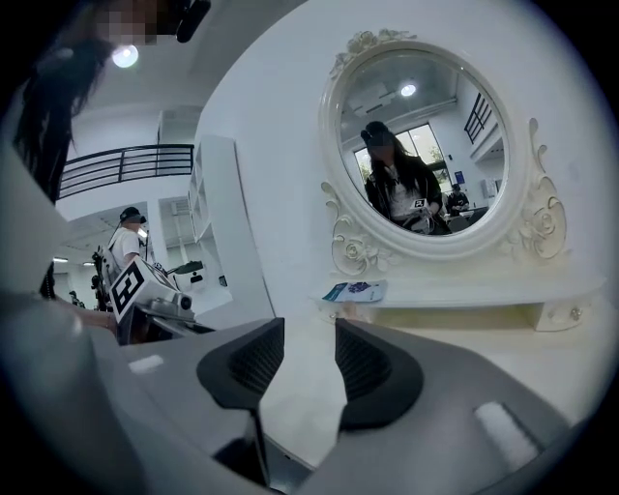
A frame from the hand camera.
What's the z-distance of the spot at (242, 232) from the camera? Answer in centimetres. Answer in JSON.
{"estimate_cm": 91}
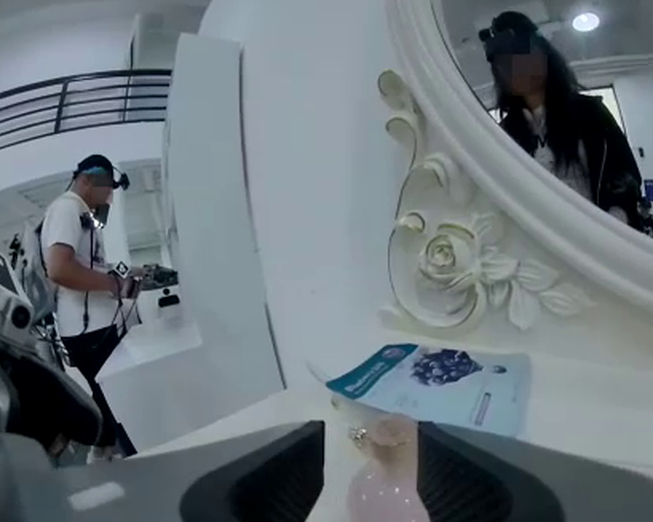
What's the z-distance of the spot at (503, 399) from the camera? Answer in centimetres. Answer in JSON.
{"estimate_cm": 11}
